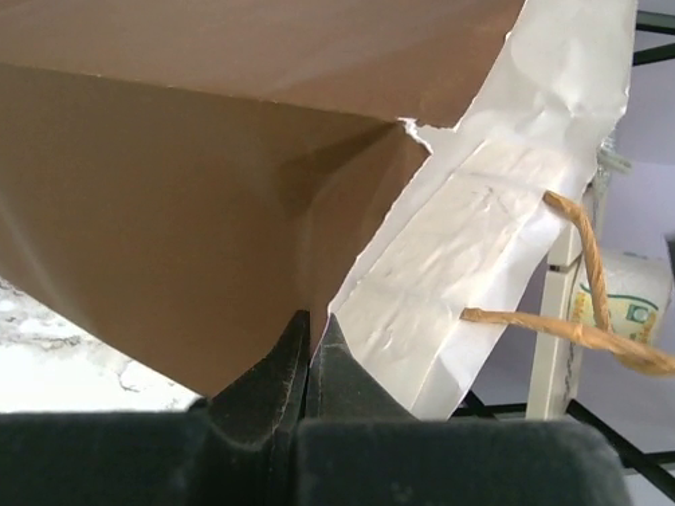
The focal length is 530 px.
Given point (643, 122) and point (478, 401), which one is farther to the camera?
point (643, 122)

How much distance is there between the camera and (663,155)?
34.65 inches

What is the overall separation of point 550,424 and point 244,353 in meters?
0.145

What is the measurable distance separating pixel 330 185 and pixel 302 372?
4.7 centimetres

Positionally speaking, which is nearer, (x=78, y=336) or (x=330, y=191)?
(x=330, y=191)

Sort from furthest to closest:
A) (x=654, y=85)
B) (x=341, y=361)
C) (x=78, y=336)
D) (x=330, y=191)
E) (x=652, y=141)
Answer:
(x=652, y=141), (x=654, y=85), (x=78, y=336), (x=330, y=191), (x=341, y=361)

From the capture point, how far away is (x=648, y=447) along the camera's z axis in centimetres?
73.0

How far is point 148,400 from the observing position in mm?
410

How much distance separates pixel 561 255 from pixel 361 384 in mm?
511

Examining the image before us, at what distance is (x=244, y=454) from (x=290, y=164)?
0.318 feet

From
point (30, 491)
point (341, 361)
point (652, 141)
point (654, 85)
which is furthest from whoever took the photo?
point (652, 141)

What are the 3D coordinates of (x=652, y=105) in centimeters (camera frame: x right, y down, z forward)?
(50.8, -23.8, 84.1)

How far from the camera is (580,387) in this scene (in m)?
0.796

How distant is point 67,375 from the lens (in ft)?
1.144

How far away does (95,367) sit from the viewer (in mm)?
366

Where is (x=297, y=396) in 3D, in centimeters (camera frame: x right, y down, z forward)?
(-0.7, 2.4, 8.9)

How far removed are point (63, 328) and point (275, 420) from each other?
12.49 inches

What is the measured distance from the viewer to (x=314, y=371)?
0.329 ft

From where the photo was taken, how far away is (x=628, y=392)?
76.9 cm

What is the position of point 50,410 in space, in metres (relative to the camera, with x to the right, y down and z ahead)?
(-0.189, 0.104, 0.343)

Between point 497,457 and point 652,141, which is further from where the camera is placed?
point 652,141

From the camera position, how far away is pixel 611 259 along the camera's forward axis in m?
0.605
